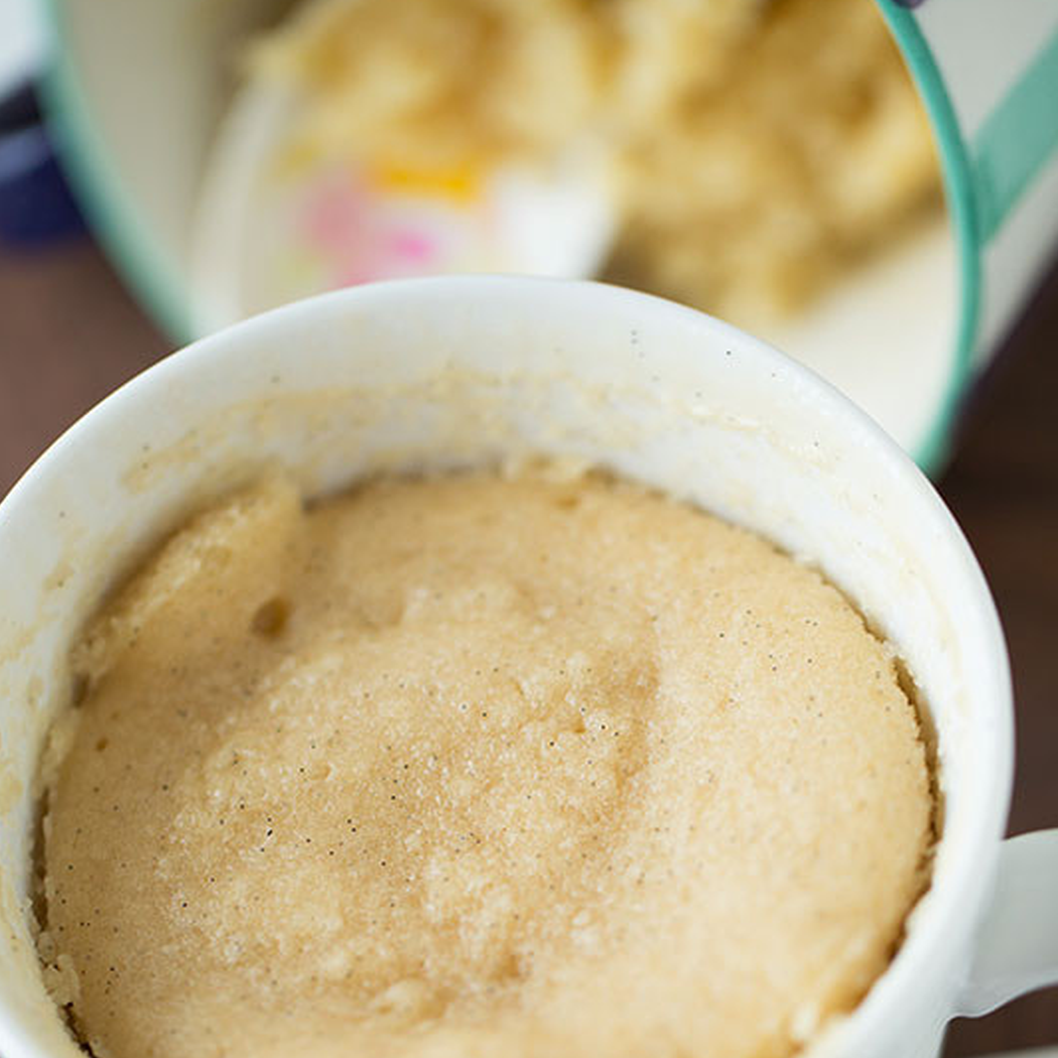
Prompt: camera to the vanilla mug cake at (469, 820) distance pls
Response: 23.6 cm.

